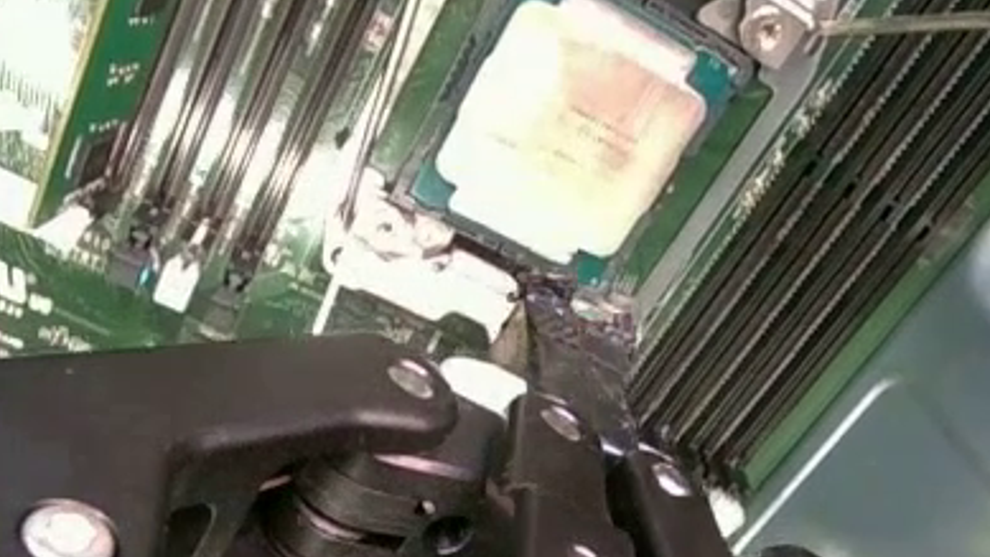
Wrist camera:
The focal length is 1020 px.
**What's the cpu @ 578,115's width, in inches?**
~1.7 in.

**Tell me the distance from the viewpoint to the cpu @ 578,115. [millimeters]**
~195 mm.

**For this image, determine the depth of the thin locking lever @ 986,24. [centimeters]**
~14.8 cm.

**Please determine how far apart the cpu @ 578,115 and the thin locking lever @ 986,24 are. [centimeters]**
~7.3 cm.

